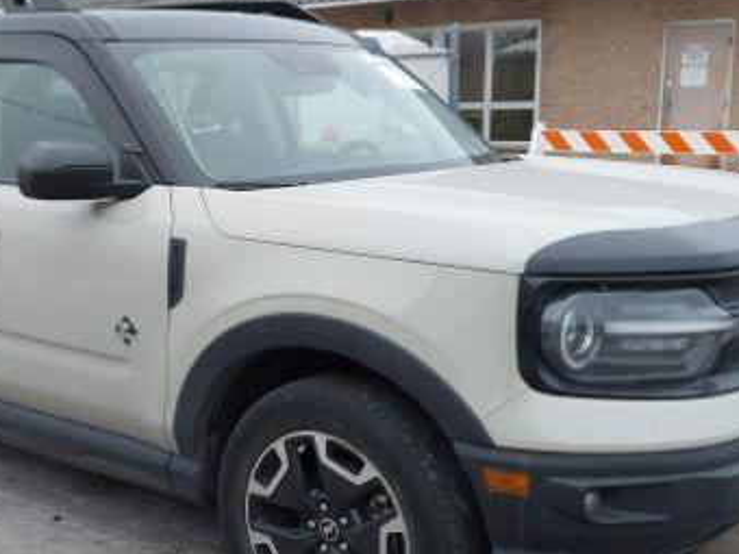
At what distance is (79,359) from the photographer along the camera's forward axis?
3.73 metres

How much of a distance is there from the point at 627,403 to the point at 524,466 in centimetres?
29

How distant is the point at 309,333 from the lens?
10.1ft

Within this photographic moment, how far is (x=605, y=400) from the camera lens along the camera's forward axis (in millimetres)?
2740

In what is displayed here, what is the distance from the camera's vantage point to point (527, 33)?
18.4 meters

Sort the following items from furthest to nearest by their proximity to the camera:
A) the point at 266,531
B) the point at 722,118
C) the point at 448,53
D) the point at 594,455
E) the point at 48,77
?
the point at 722,118, the point at 448,53, the point at 48,77, the point at 266,531, the point at 594,455

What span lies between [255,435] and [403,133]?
4.81ft

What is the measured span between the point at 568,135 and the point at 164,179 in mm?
8197

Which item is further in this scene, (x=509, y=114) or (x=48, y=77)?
(x=509, y=114)

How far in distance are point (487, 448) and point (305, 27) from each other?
2327 millimetres

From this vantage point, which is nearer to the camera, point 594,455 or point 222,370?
point 594,455

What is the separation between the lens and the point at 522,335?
2.75 m

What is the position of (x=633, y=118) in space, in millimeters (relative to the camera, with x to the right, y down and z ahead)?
(3938, -2364, 17489)

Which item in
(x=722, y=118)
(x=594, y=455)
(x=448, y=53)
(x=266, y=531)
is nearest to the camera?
(x=594, y=455)

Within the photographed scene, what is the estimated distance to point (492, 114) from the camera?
19.1 metres

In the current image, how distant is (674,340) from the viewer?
278 centimetres

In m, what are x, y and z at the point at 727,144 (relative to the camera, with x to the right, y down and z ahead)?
(3.17, -1.17, 10.45)

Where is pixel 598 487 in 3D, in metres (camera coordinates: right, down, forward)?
(0.54, 0.50, 2.71)

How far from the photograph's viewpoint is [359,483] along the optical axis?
3073 mm

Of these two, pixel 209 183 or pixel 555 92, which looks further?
pixel 555 92

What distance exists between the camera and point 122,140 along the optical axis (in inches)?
142

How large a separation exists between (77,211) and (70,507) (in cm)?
142

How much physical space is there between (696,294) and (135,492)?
2.71 meters
